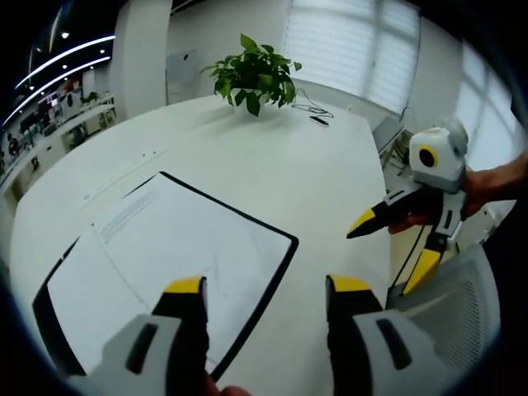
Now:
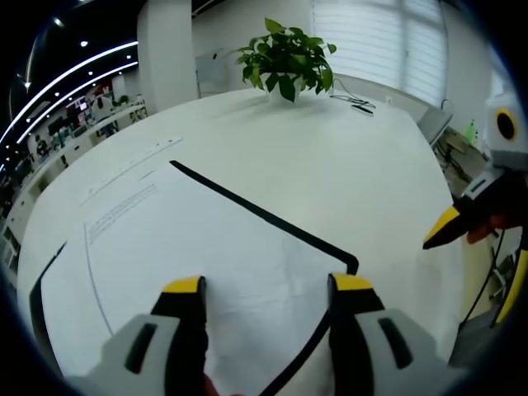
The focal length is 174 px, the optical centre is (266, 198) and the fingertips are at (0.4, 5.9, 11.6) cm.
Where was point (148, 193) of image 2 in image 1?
[149, 200]
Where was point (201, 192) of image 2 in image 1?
[194, 199]
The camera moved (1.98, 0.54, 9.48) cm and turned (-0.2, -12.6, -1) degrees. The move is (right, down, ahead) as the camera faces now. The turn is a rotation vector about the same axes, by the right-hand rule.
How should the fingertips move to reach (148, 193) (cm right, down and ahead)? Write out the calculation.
Same point in image 1: (149, 200)
Lens distortion: large, but it has little effect on this depth
With the camera's turn undone = (149, 200) rotated by (0.2, 12.6, 1) degrees = (198, 198)
Shift in x = 198 − 148 = 50 px
Pixels from centre = 198 − 266 = -68 px
Depth = (focal length × move right − pixels from centre × move ahead) / shift = (174 × 1.98 − (-68) × 9.48) / 50 = (344.52 − (-644.64)) / 50 = 989.16 / 50 = 19.8 cm
Right of the camera ≈ -15.9 cm
Down from the camera ≈ -0.6 cm
From the fingertips = (right, down, depth) − fingertips = (-15.9, -0.6, 19.8) − (0.4, 5.9, 11.6) = (-16.3, -6.5, 8.2) cm
Between the fingers? no
